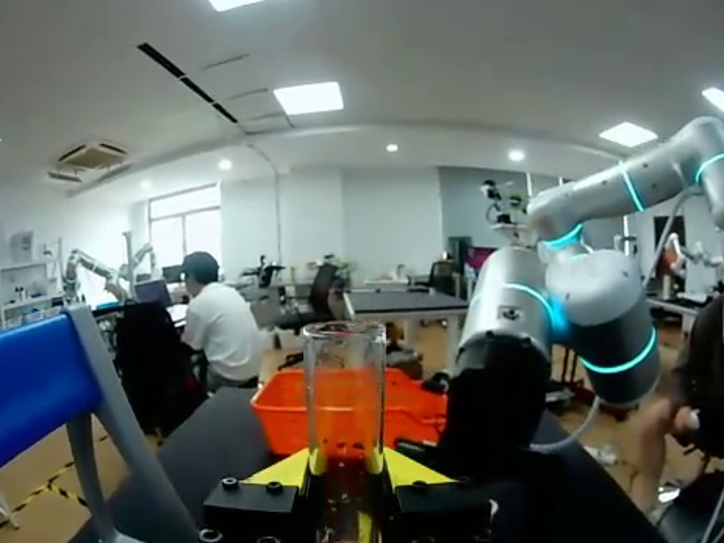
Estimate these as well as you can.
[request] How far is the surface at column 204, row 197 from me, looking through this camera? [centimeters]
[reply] Maybe 512.0cm.
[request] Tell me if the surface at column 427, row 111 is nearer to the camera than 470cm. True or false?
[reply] True.
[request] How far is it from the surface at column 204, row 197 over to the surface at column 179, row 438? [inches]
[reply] It comes to 214.9in.
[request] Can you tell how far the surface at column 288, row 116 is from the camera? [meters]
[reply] About 3.324m from the camera.
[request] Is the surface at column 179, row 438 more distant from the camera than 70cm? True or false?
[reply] False.
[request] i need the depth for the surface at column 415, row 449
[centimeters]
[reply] The depth is 22.0cm.
